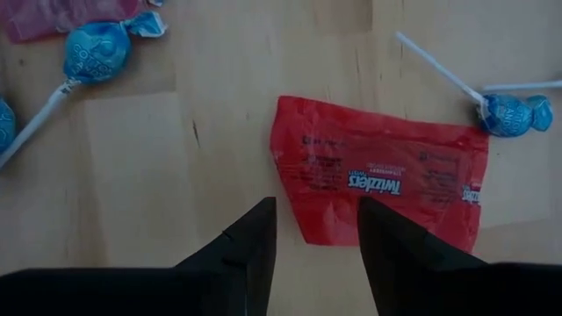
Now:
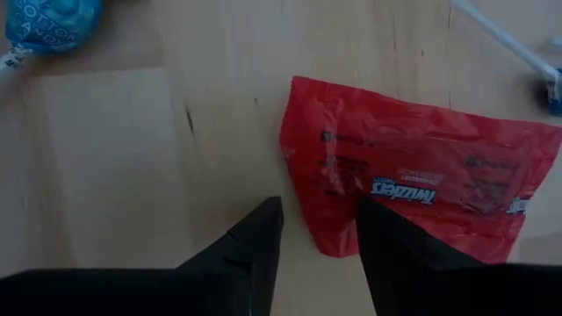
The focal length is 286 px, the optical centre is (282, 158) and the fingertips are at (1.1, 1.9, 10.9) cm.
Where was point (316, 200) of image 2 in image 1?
[302, 193]
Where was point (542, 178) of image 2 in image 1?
[483, 171]
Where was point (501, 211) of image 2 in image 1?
[457, 197]
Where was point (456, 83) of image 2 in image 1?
[409, 103]
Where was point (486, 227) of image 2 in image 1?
[448, 215]
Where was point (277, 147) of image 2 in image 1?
[267, 152]
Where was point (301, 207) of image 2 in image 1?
[289, 200]
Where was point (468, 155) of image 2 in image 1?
[419, 151]
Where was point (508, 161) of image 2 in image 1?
[451, 155]
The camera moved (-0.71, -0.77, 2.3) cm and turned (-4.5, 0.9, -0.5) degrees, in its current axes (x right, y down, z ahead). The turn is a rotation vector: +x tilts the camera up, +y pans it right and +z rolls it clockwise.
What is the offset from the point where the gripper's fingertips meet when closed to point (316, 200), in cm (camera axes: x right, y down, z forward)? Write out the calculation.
Match in image 1: (302, 193)
Lens distortion: small
Corrected for the turn = (302, 193) rotated by (4.5, -0.9, 0.5) degrees = (297, 171)
Shift in y = 171 - 200 = -29 px
Pixels from centre = 171 - 158 = 13 px
Depth = (focal length * move down - pixels from centre * move ahead) / shift = (286 * (-0.77) - 13 * 2.3) / (-29) = (-220.22 - 29.9) / (-29) = -250.12 / (-29) = 8.6 cm
Right of the camera = (x - centre x) * depth / focal length = (316 - 282) * 8.6 / 286 = 1.0 cm
Down from the camera = (y - centre y) * depth / focal length = (200 - 158) * 8.6 / 286 = 1.3 cm
Offset = (right, down, depth) - fingertips = (1.0, 1.3, 8.6) - (1.1, 1.9, 10.9) = (-0.1, -0.6, -2.3) cm
Between the fingers? maybe
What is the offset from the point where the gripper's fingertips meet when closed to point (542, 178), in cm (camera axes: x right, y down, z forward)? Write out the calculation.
Match in image 1: (483, 171)
Lens distortion: small
Corrected for the turn = (483, 171) rotated by (4.5, -0.9, 0.5) degrees = (476, 150)
Shift in x = 476 - 542 = -66 px
Pixels from centre = 476 - 282 = 194 px
Depth = (focal length * move right - pixels from centre * move ahead) / shift = (286 * (-0.71) - 194 * 2.3) / (-66) = (-203.06 - 446.2) / (-66) = -649.26 / (-66) = 9.8 cm
Right of the camera ≈ 9.1 cm
Down from the camera ≈ 0.7 cm
Offset = (right, down, depth) - fingertips = (9.1, 0.7, 9.8) - (1.1, 1.9, 10.9) = (8.0, -1.2, -1.1) cm
Between the fingers? no
